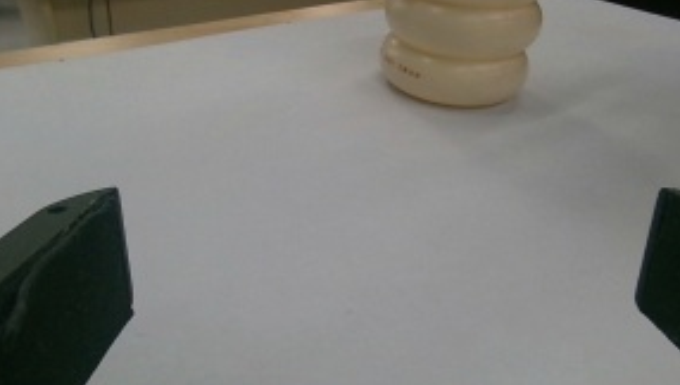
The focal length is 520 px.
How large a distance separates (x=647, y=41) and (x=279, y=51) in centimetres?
35.2

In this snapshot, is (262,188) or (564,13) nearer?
(262,188)

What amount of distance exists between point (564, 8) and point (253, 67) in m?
0.39

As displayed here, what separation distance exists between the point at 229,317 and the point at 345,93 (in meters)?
0.21

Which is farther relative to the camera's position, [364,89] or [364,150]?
[364,89]

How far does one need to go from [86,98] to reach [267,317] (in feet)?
0.72

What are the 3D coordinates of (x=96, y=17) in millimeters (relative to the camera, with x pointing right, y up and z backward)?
(-672, 481, -1406)

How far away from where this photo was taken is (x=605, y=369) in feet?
0.58

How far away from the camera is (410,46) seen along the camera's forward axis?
336mm

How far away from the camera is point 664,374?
176mm

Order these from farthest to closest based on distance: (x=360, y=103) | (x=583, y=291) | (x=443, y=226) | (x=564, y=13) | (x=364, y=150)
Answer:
(x=564, y=13) → (x=360, y=103) → (x=364, y=150) → (x=443, y=226) → (x=583, y=291)

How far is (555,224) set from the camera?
24.4 centimetres

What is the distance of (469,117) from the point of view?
0.34 meters

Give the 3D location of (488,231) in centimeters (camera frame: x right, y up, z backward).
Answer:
(6.7, -1.8, -23.6)

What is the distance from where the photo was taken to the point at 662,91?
0.40 metres

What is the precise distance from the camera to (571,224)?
0.24 metres

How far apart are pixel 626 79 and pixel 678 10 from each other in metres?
0.39

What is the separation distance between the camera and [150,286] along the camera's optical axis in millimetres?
192

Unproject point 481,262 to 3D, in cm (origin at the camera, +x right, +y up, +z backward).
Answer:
(5.9, -3.0, -21.8)

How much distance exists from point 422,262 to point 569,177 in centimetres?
11.7

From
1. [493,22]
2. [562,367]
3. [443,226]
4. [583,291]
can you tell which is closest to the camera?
[562,367]

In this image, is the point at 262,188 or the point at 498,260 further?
the point at 262,188

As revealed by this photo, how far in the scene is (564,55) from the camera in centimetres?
44.9
